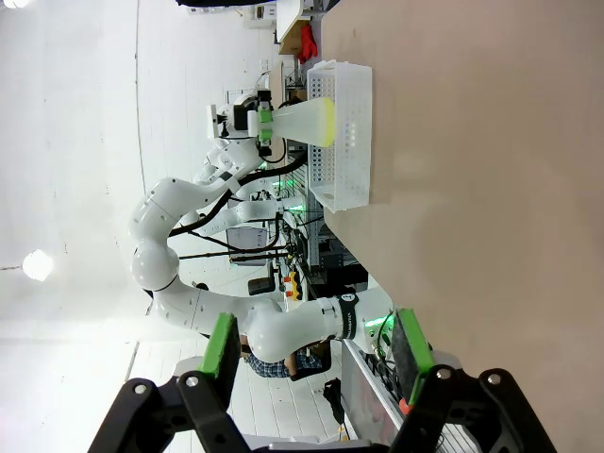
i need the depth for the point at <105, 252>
4203 mm
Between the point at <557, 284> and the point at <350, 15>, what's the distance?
645 mm
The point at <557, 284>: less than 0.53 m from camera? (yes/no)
yes
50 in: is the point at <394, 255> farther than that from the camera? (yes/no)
no
